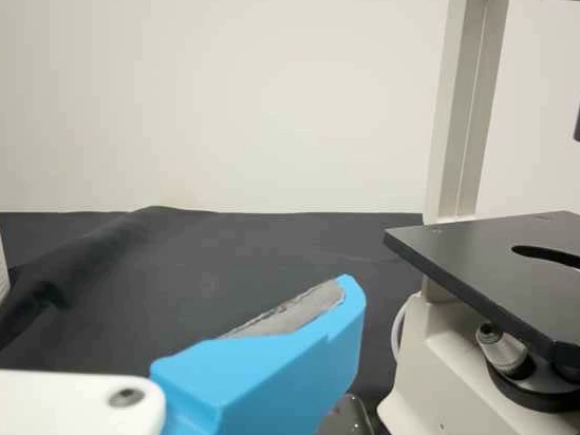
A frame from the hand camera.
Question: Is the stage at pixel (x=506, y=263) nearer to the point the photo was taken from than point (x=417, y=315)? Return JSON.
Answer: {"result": true}

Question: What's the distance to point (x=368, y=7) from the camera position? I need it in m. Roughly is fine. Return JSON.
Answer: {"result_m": 0.89}

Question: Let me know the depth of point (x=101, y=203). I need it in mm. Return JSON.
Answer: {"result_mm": 1033}

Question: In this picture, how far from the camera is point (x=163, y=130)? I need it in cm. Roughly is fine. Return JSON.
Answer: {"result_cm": 98}

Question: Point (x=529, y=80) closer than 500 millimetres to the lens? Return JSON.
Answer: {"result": false}

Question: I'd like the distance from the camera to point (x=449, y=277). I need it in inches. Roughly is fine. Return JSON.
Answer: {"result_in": 11}

